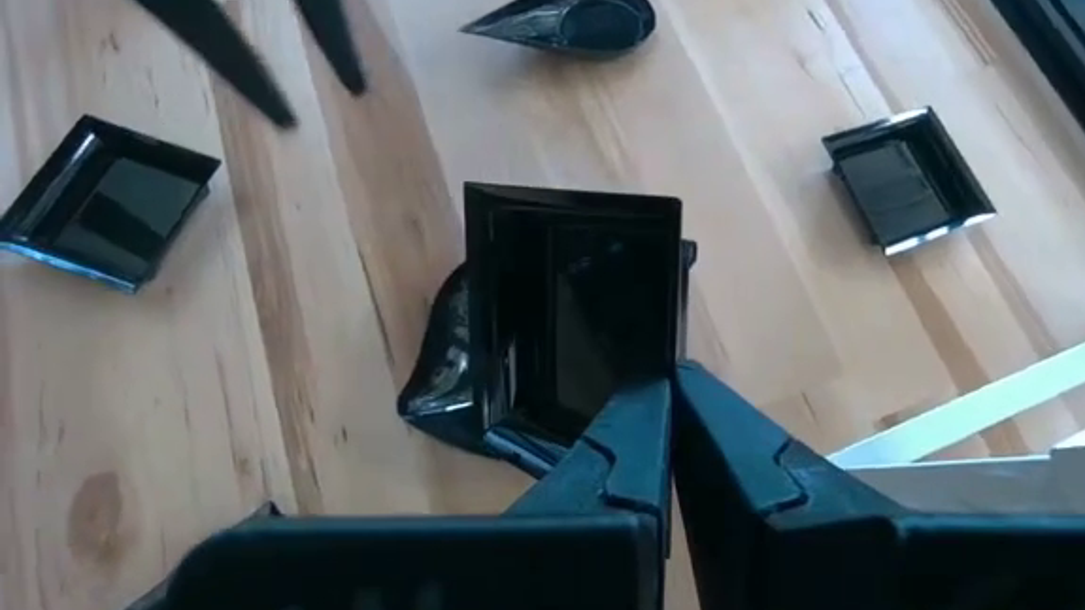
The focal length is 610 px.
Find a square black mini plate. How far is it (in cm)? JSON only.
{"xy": [102, 206], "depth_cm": 24.6}
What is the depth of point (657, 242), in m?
0.113
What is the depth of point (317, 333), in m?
0.247
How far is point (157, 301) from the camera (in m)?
0.245
